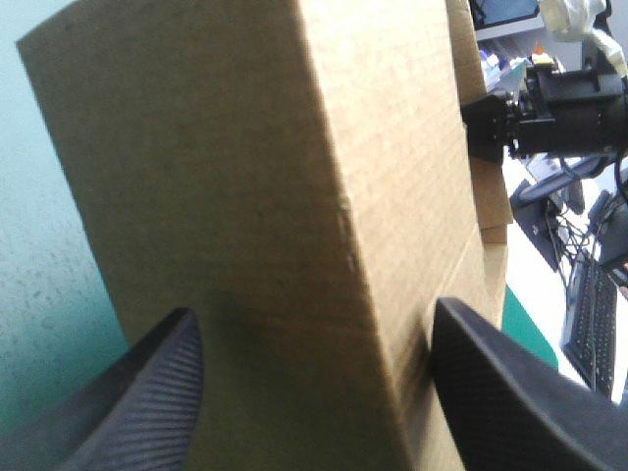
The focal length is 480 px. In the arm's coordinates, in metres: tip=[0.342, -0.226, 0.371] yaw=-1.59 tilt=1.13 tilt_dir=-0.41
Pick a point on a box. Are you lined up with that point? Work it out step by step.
Box: pixel (273, 179)
Going straight down, the gripper lands at: (316, 338)
Error right in the picture ≈ -0.031 m
Error up in the picture ≈ 0.019 m
Picture right, in the arm's axes = (cos(yaw), sin(yaw)) = (cos(-1.59), sin(-1.59)) = (-0.019, -1.000)
Picture up, in the arm's axes = (-sin(yaw), cos(yaw)) = (1.000, -0.019)
Move = error right · picture right + error up · picture up = -0.031 · (-0.019, -1.000) + 0.019 · (1.000, -0.019) = (0.020, 0.031) m
Goal = tip + move = (0.342, -0.226) + (0.020, 0.031) = (0.362, -0.195) m
Length of the move = √(0.020² + 0.031²) = 0.037 m
Lined up (within 0.02 m)? 0.037 ≥ 0.02, so no
